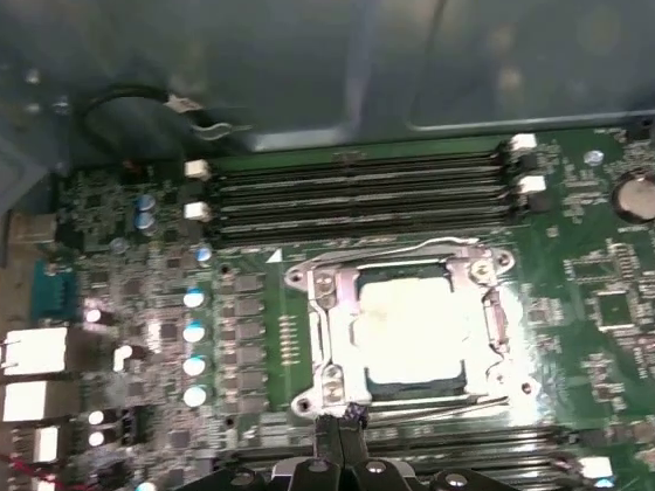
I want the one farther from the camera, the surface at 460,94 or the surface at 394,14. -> The surface at 460,94.
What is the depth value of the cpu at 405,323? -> Approximately 19.9 centimeters.
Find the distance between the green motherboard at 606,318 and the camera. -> Approximately 20.8 centimeters.
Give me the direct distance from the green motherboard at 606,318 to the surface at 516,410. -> Approximately 5.9 centimeters.
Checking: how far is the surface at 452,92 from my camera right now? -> Approximately 19.8 centimeters.
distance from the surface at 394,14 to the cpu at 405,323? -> Approximately 11.9 centimeters.
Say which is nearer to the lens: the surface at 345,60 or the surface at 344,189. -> The surface at 345,60.
